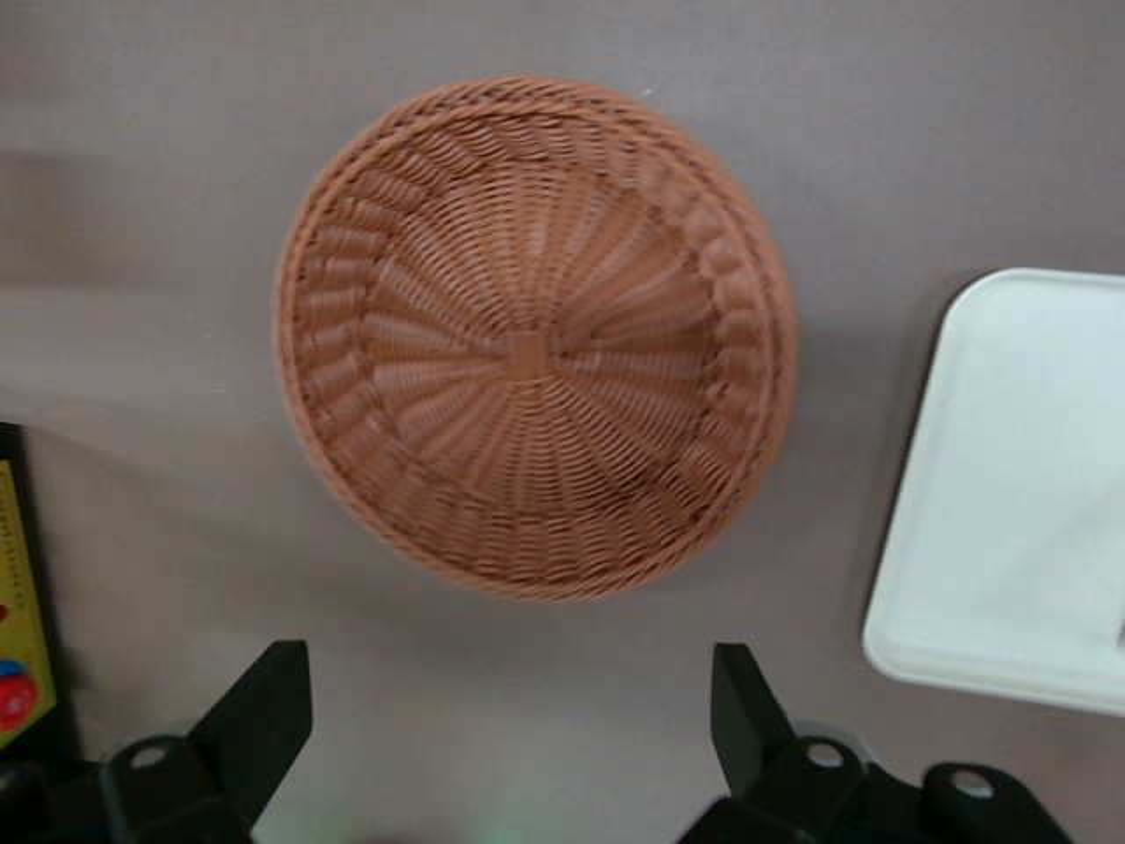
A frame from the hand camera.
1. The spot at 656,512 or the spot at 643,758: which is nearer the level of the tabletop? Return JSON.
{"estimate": "spot at 643,758"}
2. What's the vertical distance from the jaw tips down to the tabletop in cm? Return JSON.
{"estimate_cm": 27.9}
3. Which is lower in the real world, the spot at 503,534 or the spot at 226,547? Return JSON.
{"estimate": "spot at 226,547"}
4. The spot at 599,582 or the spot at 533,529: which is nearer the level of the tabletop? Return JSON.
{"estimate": "spot at 533,529"}
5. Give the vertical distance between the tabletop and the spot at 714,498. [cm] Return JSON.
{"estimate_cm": 5.3}
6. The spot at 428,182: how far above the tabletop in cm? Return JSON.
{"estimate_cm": 2.1}
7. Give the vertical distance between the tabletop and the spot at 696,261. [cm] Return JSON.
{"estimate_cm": 1.6}
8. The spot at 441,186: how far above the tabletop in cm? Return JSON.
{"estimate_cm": 1.5}
